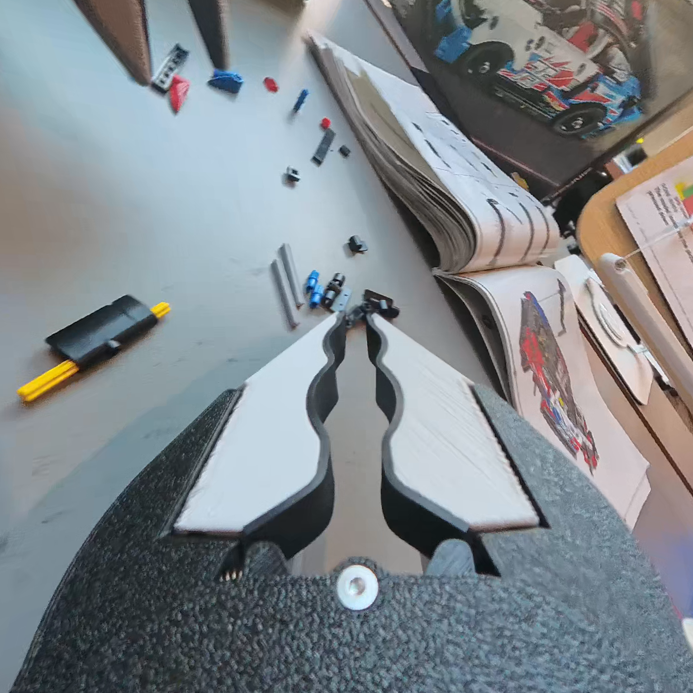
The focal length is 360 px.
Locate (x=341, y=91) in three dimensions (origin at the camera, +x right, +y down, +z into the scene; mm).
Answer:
(-4, -220, 320)

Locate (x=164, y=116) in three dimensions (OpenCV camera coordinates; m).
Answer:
(-0.096, -0.123, 0.201)

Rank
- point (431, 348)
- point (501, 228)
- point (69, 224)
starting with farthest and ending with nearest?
point (501, 228), point (431, 348), point (69, 224)

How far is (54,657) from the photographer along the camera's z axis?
48mm

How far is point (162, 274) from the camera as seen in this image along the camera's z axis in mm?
161

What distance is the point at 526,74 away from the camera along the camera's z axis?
1.500 feet

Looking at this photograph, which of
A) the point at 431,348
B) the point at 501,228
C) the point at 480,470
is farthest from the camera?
the point at 501,228

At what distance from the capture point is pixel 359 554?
15.5 cm

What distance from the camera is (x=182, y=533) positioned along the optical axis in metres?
0.063

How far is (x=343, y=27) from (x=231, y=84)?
10.38 inches

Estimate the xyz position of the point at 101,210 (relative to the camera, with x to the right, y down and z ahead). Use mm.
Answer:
(-102, -57, 158)

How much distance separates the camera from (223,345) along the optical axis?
0.533ft

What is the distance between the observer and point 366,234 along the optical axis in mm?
264

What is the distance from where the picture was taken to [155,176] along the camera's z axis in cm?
18.1

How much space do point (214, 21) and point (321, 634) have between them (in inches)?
7.57

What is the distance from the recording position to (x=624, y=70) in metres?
0.394

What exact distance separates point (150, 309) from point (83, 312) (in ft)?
0.071

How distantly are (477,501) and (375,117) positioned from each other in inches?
12.79

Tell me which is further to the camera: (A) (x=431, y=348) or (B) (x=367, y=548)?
(A) (x=431, y=348)

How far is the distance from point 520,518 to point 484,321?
0.239 m

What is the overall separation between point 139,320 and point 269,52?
10.64 inches

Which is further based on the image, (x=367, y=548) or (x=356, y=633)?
(x=367, y=548)

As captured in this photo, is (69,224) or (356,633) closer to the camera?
(356,633)
